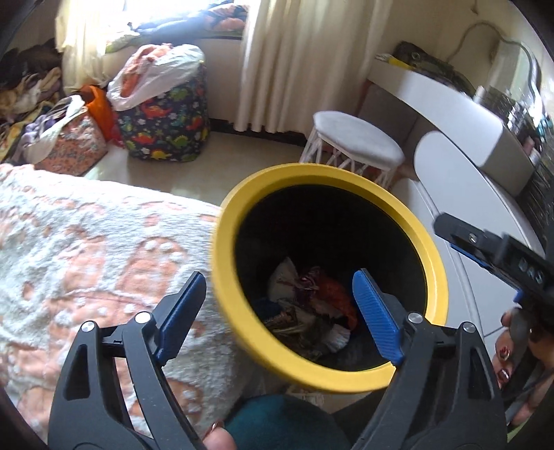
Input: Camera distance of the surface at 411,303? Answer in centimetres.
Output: ~21.9 centimetres
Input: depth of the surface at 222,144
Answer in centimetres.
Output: ~120.9 centimetres
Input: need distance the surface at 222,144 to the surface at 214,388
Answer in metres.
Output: ~1.265 metres
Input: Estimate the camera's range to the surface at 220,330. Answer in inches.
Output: ~6.5 inches
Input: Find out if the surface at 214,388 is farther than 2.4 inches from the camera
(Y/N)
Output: Y
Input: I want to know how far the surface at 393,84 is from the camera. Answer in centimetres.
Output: ~69.6 centimetres
